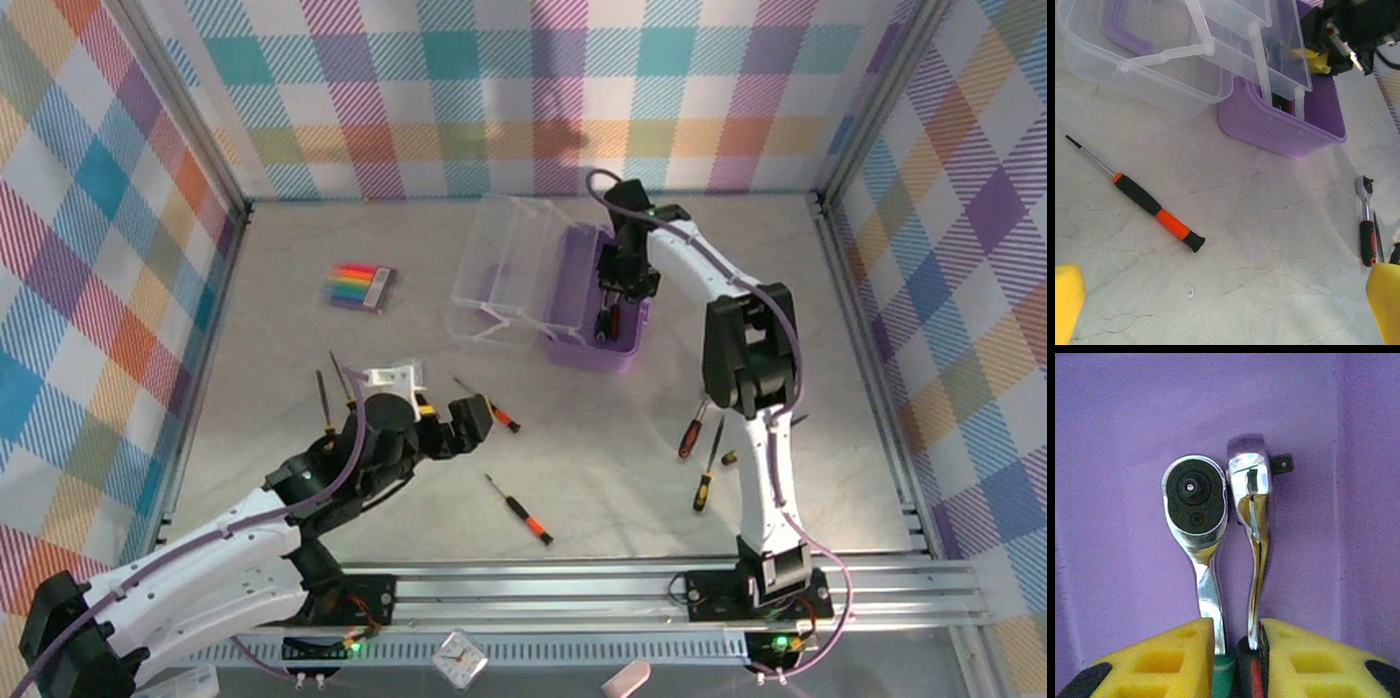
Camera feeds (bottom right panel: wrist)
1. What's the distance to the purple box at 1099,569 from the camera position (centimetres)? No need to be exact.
15 centimeters.
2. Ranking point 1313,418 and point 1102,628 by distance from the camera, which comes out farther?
Point 1102,628.
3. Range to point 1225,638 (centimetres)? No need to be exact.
13 centimeters.
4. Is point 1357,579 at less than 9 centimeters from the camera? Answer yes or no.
No.
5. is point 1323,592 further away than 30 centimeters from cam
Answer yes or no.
No.
